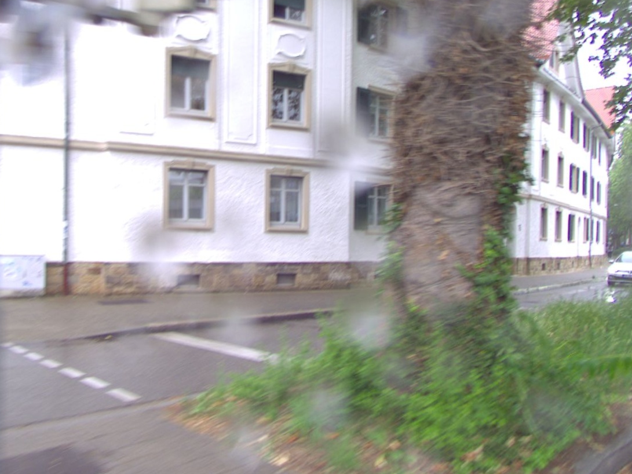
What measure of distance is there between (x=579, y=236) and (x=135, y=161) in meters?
32.4

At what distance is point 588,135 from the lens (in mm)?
41048

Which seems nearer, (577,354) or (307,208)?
(577,354)

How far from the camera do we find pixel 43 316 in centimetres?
1070

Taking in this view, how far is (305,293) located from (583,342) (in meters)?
9.12

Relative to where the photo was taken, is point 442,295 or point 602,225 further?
point 602,225

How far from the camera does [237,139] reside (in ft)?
53.5

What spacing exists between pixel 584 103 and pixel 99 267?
3322cm

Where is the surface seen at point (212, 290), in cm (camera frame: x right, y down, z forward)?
(-288, 143, 1580)

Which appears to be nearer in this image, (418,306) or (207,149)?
(418,306)

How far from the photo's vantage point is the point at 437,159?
16.4ft

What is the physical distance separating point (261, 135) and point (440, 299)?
12599 mm

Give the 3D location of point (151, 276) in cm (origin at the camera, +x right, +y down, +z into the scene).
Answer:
(-437, 102, 1486)

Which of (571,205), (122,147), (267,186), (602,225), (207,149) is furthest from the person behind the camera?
(602,225)

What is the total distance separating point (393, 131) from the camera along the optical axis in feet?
17.2

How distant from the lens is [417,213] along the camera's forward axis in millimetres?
5090

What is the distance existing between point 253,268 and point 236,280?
2.06 feet

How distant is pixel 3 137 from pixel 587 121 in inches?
1482

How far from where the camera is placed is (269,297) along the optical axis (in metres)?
15.0

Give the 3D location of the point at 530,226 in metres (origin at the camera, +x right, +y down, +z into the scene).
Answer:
(10.34, -0.45, 30.39)

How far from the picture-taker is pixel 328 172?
18054 millimetres

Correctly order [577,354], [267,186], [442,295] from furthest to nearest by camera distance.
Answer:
[267,186]
[577,354]
[442,295]

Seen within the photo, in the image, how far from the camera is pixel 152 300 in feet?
43.7
